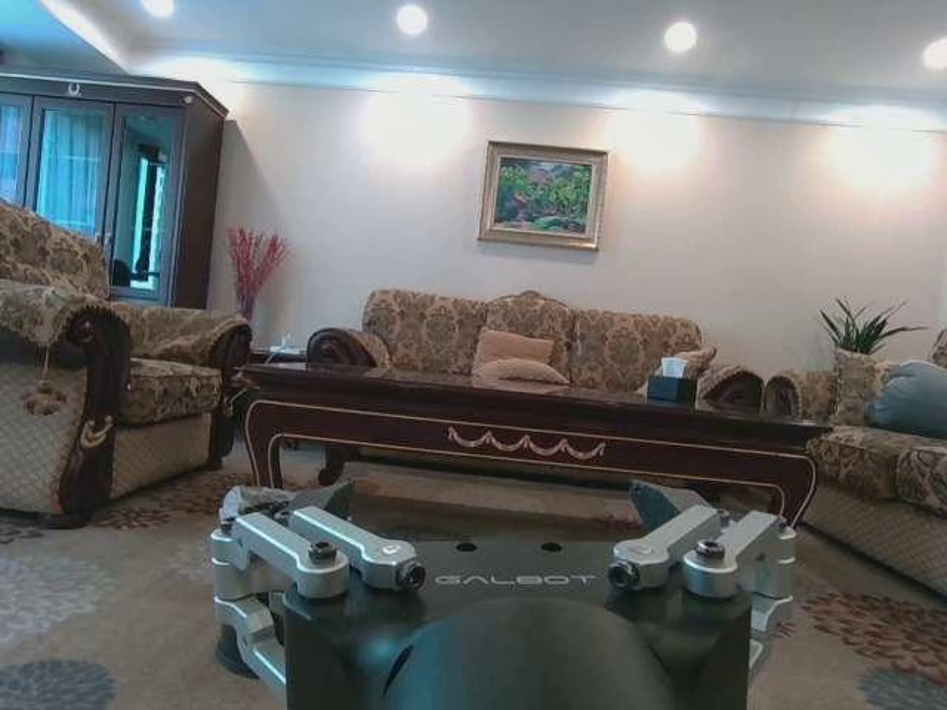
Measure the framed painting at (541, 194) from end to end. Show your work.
Real span ≈ 77.6 cm
Endpoints: (484, 190), (602, 200)
Apparent span = √((602 − 484)² + (200 − 190)²) = 118 px
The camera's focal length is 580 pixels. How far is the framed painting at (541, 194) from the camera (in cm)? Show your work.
Distance = focal length × real span ÷ apparent span = 580 × 77.6 ÷ 118 = 381.4 cm
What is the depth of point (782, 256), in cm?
373.1
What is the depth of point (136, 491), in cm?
204.3
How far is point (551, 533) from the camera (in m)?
1.818
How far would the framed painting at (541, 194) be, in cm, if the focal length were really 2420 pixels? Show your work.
Distance = focal length × real span ÷ apparent span = 2420 × 77.6 ÷ 118 = 1591.5 cm
